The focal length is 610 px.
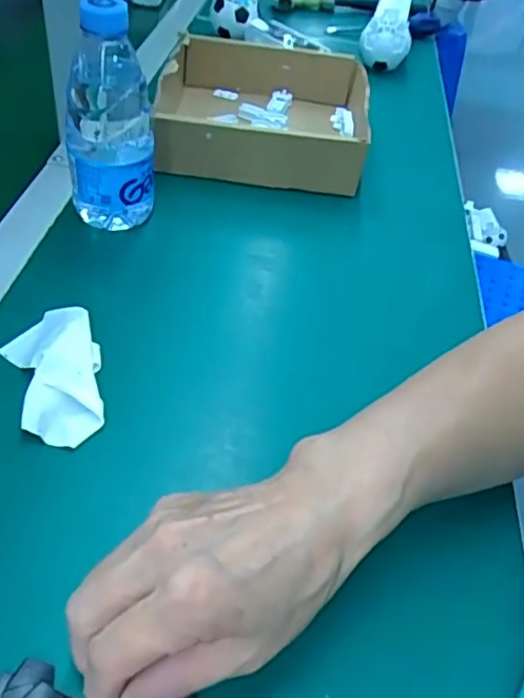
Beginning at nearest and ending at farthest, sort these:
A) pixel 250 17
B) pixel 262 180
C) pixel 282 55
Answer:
pixel 262 180 < pixel 282 55 < pixel 250 17

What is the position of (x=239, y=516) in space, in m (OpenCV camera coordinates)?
(-0.009, 0.068, 0.248)

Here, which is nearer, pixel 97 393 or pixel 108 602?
pixel 108 602

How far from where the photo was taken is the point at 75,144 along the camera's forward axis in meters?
0.444

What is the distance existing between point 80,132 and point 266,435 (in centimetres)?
25.4

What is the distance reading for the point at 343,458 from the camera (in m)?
0.275

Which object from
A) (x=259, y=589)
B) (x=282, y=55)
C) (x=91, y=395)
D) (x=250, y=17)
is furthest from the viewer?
(x=250, y=17)

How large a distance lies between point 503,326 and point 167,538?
21.7 centimetres

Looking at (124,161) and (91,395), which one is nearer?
(91,395)

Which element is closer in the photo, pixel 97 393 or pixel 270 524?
pixel 270 524

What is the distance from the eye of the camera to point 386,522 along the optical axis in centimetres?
26.1

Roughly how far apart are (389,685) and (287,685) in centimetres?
4.8

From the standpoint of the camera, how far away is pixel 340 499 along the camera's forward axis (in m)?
0.258

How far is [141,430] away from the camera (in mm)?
357

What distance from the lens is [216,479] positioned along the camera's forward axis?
1.132 feet

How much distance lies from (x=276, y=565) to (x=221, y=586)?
0.078 feet

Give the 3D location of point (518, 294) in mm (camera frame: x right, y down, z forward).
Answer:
(417, -88, 1009)

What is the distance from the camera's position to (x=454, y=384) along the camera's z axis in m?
0.308

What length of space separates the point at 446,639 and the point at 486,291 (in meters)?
0.812

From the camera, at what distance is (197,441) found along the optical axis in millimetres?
360

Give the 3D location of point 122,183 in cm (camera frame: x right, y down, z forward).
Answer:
(-10.6, -12.5, 45.7)

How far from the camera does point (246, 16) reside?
75.2 centimetres

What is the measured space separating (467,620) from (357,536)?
0.094m
